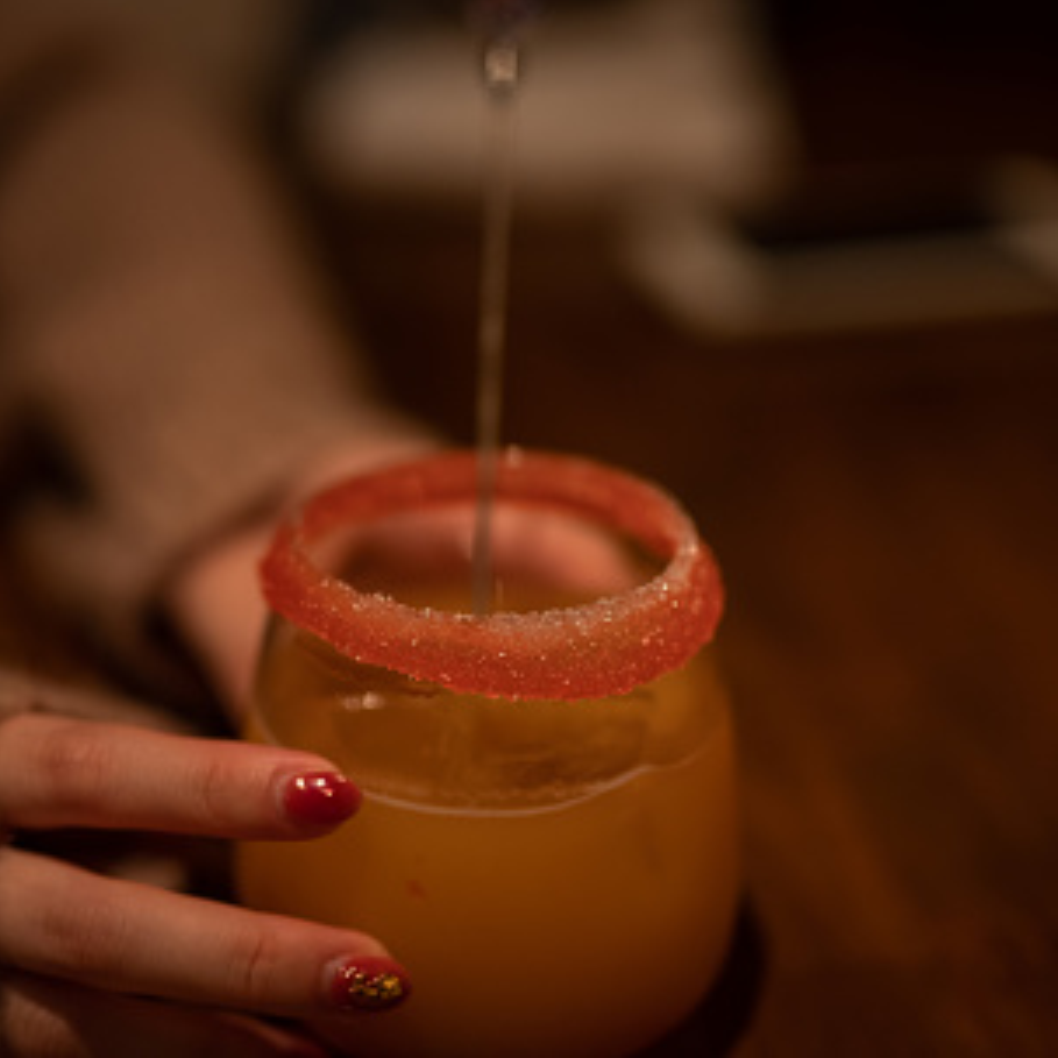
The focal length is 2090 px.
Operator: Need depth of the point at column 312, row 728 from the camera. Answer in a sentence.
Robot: The depth is 34.6 centimetres.
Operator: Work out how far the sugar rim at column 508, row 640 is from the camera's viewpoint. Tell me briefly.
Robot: Roughly 32.1 centimetres from the viewpoint.
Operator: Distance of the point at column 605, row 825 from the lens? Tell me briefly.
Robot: 33.0 centimetres.
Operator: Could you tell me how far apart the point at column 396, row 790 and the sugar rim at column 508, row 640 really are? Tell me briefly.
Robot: About 3.1 centimetres apart.
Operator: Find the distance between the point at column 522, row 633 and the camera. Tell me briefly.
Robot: Around 32.2 centimetres.
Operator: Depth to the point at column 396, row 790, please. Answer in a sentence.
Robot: The point at column 396, row 790 sits about 33.1 centimetres away.
